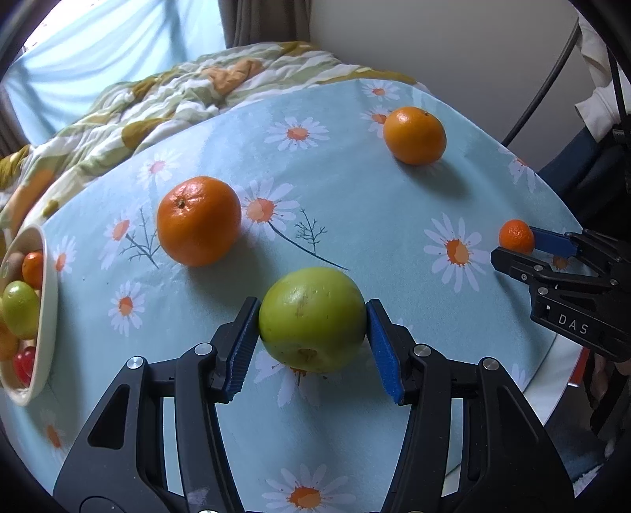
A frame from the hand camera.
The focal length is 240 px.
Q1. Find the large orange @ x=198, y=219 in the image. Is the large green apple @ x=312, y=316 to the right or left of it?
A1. right

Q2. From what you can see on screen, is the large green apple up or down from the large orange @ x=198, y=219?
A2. down

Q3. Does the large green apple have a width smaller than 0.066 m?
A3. yes

